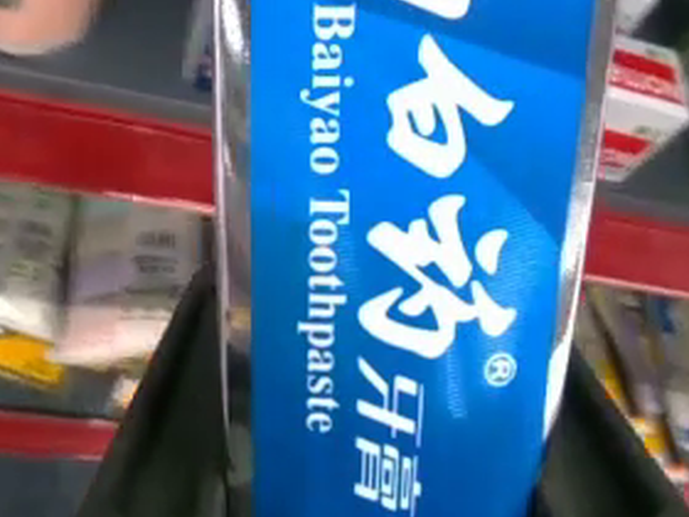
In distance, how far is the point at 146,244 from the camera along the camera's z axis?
70.9cm

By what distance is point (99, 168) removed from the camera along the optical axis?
0.343 meters

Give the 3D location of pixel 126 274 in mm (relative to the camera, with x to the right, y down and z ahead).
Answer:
(-194, 15, 694)

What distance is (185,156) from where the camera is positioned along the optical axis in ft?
1.136

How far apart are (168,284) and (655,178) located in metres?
0.403

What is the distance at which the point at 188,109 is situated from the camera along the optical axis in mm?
345

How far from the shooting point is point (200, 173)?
13.88 inches

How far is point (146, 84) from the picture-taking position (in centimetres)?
34.3

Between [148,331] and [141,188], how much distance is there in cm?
33.1

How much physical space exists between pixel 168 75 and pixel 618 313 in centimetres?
72.0

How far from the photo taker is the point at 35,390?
2.239 ft

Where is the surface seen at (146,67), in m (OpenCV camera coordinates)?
(-0.087, -0.082, 0.347)

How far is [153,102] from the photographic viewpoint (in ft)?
1.118

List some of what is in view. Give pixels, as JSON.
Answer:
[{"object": "blue toothpaste box", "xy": [409, 235]}]

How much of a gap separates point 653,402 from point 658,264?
51.3cm
